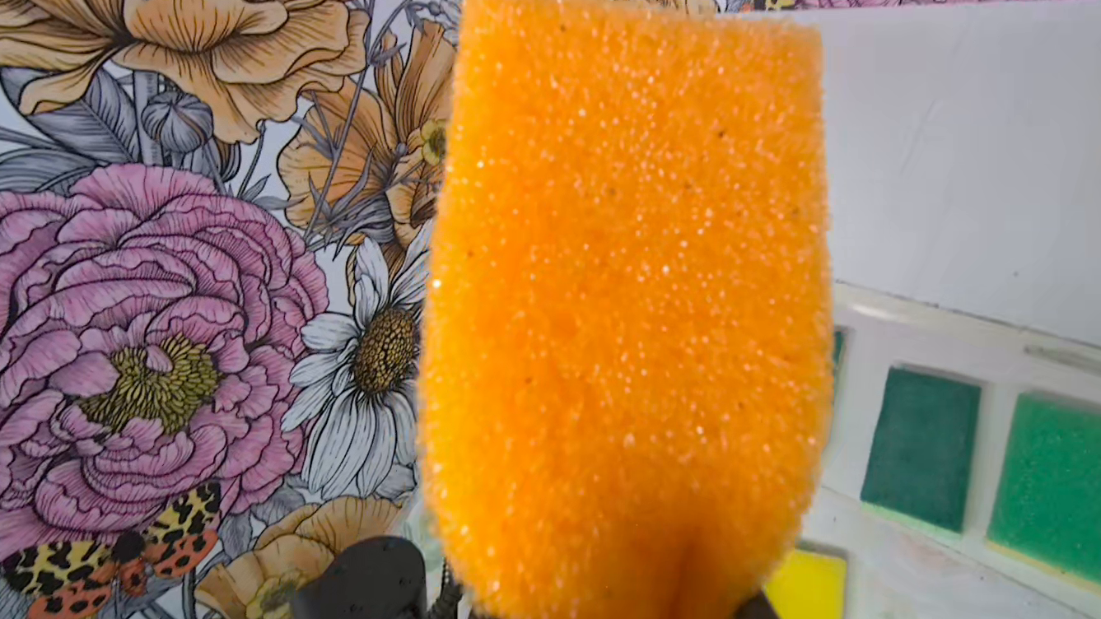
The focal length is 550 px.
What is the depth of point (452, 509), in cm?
7.4
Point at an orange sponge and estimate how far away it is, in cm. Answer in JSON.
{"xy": [625, 305], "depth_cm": 7.8}
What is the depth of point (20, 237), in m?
0.436
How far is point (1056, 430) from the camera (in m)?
0.408
